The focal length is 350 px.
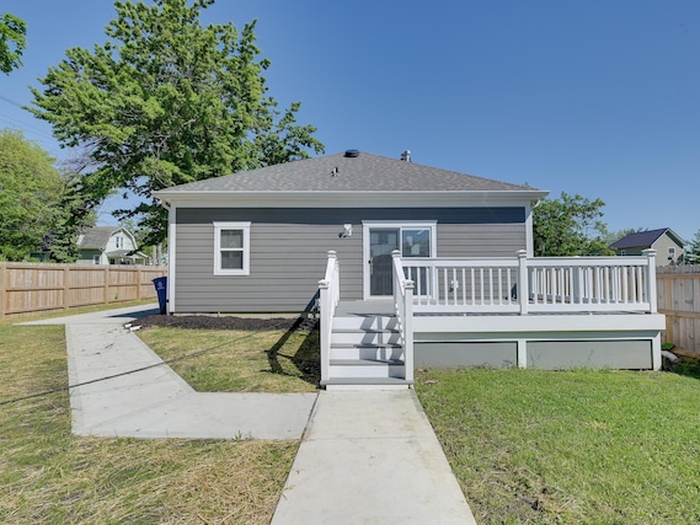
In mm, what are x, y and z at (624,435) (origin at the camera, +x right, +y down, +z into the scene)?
(2335, 1475, 2918)

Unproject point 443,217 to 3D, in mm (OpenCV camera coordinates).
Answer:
(2367, -1138, 8765)

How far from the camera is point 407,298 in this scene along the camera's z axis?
4.54 m

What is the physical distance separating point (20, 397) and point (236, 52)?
1928 cm

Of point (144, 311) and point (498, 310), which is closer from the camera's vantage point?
point (498, 310)

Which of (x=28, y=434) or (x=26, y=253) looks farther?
(x=26, y=253)

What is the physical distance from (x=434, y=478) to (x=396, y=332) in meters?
2.88

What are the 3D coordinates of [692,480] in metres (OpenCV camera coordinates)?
(2.27, 1.45, 2.27)

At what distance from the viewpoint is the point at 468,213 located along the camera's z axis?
8.75 metres

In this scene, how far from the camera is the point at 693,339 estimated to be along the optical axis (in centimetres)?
539

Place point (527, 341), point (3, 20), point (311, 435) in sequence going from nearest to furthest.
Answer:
1. point (311, 435)
2. point (527, 341)
3. point (3, 20)

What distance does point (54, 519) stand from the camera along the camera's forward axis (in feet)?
6.69

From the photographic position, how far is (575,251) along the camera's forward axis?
23525 mm

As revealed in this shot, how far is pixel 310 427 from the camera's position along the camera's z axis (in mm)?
3233

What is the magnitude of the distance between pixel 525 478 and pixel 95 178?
683 inches

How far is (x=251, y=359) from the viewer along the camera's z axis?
568cm

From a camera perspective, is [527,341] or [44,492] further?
[527,341]

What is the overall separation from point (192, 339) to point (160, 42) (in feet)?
53.6

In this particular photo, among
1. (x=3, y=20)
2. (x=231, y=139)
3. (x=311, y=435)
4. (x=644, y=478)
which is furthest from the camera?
(x=231, y=139)

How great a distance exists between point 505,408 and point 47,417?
4.57 m

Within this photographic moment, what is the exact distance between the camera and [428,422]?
3282 mm

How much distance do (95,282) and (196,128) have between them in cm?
768

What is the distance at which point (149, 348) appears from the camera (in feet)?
21.4
